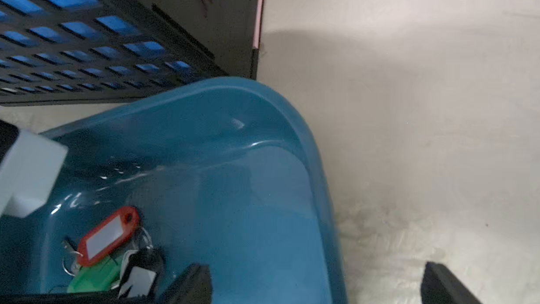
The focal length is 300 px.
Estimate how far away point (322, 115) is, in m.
0.195
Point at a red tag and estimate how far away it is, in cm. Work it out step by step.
Pixel: (116, 227)
Edge pixels: (77, 258), (138, 213)
Apparent size = sqrt((138 - 77)^2 + (258 - 213)^2) = 76 px
Physical size ≈ 5.0 cm
Distance from the camera = focal length * physical size / apparent size = 300 * 5.0 / 76 = 19.7 cm
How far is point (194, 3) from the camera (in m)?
0.147
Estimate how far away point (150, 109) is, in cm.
15.0
